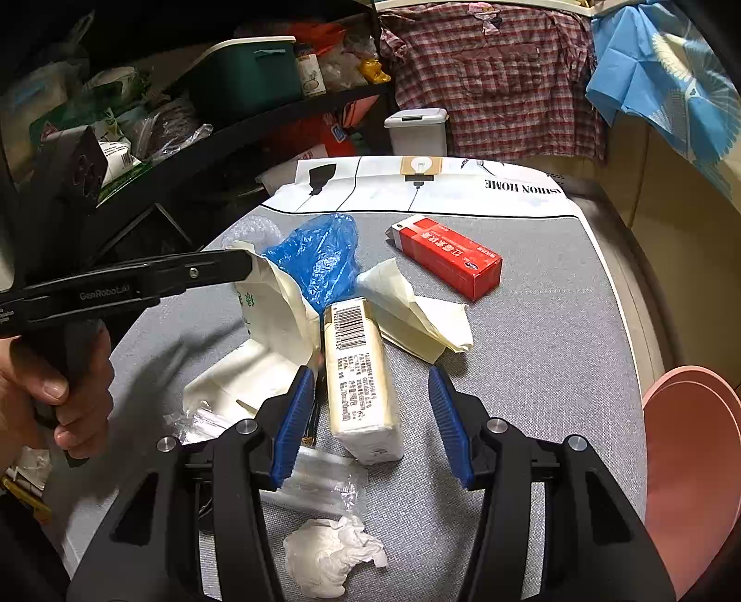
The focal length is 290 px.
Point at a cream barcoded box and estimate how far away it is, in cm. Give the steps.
Pixel: (359, 375)
Edges: (327, 387), (391, 377)
Apparent size = sqrt((391 - 327)^2 + (387 - 377)^2) = 65 px
Real size: about 2.8 cm
Depth = focal length * real size / apparent size = 290 * 2.8 / 65 = 12.5 cm
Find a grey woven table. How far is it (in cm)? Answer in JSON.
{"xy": [533, 352], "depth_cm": 15.9}
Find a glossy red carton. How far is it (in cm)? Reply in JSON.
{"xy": [449, 257], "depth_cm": 21.0}
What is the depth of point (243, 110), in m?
0.387
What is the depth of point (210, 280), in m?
0.143
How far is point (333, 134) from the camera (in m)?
0.711
